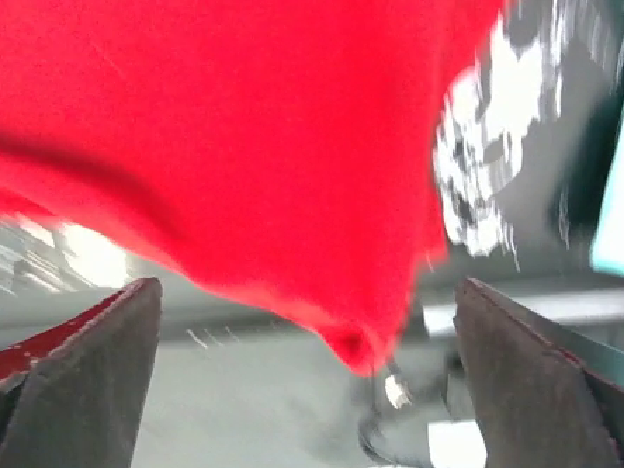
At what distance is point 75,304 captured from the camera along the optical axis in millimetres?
327

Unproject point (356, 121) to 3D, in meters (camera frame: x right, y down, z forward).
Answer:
(0.024, -0.061, 0.296)

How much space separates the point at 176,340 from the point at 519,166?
22.9 centimetres

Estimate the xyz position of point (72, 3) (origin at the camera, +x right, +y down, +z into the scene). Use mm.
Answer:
(-118, -113, 265)

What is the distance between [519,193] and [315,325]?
14.3 centimetres

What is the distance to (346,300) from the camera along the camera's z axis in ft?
1.055

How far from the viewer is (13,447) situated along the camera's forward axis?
3.06 inches

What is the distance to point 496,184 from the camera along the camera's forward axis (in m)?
0.318

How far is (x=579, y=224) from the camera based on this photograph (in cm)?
33.0

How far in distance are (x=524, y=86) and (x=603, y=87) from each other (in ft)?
0.149

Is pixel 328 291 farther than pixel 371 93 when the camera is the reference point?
Yes

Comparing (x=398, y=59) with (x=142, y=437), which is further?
(x=142, y=437)

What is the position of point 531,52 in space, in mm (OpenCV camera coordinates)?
(119, -98, 294)

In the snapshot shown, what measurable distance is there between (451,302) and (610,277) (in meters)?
0.100

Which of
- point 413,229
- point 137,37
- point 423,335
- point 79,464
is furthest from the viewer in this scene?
point 423,335

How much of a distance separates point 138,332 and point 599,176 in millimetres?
288

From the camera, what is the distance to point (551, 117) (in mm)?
306

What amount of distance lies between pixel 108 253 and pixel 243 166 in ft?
0.309

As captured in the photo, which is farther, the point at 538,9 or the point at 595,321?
the point at 595,321

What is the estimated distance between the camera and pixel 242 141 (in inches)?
11.76

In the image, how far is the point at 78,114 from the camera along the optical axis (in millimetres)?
283

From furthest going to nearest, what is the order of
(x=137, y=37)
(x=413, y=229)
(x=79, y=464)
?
(x=413, y=229) > (x=137, y=37) > (x=79, y=464)

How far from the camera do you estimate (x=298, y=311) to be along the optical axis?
1.067 ft
